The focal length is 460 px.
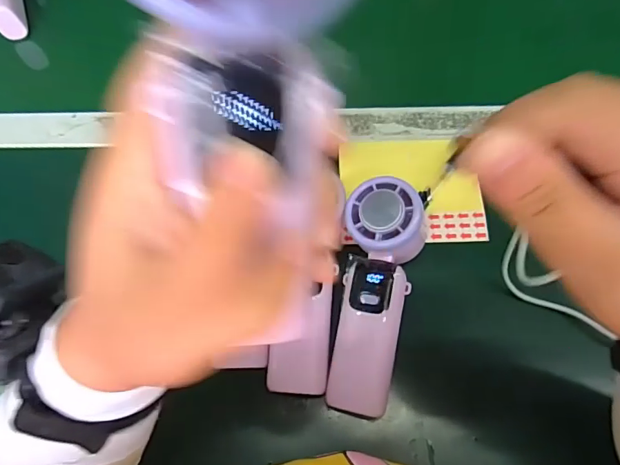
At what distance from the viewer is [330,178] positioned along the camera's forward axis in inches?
5.84

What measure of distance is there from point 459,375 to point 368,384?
0.175 m

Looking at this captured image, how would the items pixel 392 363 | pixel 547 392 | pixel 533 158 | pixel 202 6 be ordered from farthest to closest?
1. pixel 547 392
2. pixel 392 363
3. pixel 533 158
4. pixel 202 6

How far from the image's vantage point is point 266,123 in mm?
120

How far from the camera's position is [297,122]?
4.79 inches

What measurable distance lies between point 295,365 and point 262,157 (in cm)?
23.7

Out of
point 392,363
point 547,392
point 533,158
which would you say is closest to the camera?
point 533,158

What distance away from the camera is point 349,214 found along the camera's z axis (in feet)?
1.102

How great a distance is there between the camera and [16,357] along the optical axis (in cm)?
19.0

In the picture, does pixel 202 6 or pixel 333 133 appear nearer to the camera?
pixel 202 6

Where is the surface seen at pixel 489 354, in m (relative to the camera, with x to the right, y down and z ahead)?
(0.168, 0.114, 0.431)

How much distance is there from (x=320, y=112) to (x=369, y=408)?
243mm

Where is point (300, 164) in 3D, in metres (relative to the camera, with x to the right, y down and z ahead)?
(-0.003, -0.019, 0.130)

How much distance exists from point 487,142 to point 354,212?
0.207 metres

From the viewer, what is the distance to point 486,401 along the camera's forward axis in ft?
1.413

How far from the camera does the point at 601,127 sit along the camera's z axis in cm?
12.5

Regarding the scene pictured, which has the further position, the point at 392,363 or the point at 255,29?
the point at 392,363

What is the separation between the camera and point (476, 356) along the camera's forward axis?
441mm

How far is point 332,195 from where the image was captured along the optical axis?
15.3cm

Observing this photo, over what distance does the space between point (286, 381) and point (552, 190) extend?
246mm

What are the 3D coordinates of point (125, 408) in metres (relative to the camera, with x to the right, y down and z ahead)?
(-0.079, 0.075, 0.195)

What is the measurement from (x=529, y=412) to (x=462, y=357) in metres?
0.075

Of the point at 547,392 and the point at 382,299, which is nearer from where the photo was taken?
the point at 382,299
